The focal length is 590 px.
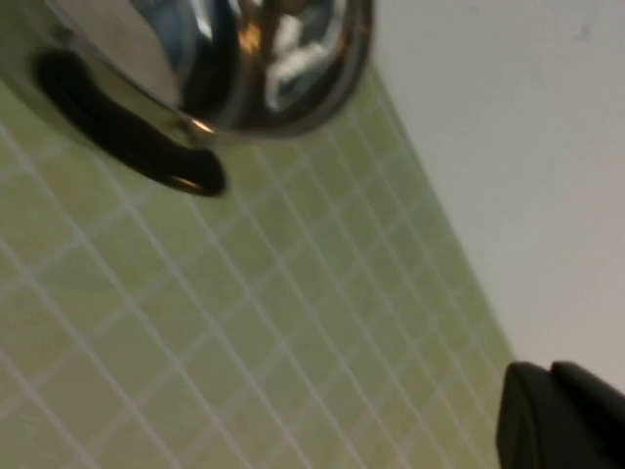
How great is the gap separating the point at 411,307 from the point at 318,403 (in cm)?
14.8

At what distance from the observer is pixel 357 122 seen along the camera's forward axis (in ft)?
1.841

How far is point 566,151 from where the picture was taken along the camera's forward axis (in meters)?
0.514

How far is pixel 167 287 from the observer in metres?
0.415

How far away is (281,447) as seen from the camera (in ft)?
1.509

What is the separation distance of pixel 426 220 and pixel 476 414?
0.209 m

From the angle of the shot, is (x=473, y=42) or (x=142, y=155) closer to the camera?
(x=142, y=155)

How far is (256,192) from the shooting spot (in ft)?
1.557

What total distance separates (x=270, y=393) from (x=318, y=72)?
0.791 feet

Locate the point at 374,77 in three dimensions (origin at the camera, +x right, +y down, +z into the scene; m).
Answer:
(0.063, -0.166, 0.581)

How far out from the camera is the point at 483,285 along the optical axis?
653 millimetres

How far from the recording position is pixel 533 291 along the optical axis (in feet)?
2.025

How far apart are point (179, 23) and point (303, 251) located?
0.654 ft

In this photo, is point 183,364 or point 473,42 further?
point 473,42

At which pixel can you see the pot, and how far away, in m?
(263, 59), 0.427 m

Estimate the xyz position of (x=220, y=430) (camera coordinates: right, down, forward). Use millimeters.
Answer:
(-65, 132, 428)

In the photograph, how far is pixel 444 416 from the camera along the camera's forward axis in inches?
23.18
